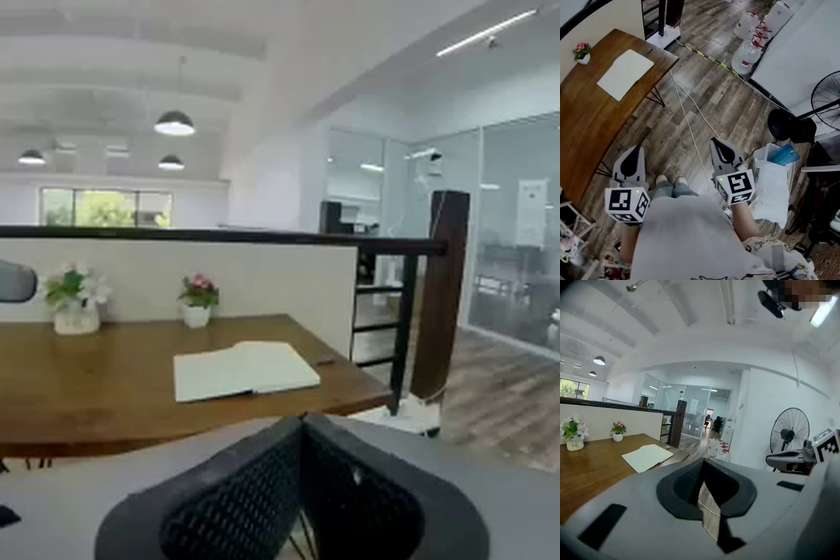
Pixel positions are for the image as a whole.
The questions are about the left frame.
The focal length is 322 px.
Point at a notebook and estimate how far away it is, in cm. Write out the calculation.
Pixel: (245, 372)
Endpoints: (174, 376), (304, 362)
Size in pixels = sqrt((304 - 174)**2 + (376 - 362)**2) = 131 px
Physical size ~ 28.1 cm
Depth = focal length * physical size / size in pixels = 322 * 28.1 / 131 = 69.1 cm
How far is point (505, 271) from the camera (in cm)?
309.5
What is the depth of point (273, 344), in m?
0.79
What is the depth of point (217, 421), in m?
0.48
